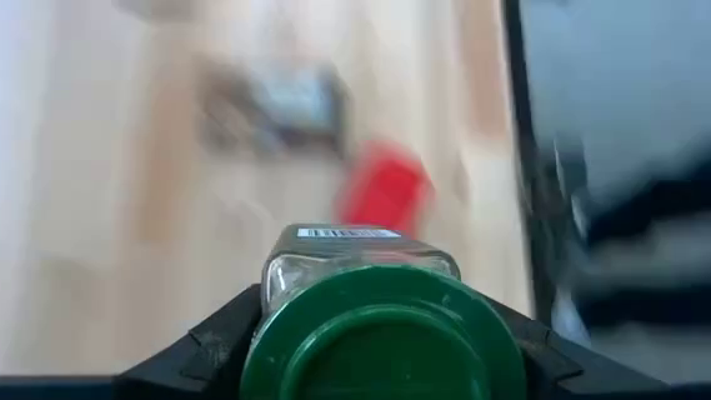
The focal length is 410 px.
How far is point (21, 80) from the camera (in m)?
0.336
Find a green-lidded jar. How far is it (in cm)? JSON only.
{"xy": [384, 369], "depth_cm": 6.4}
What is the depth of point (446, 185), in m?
0.364
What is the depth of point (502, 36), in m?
0.403
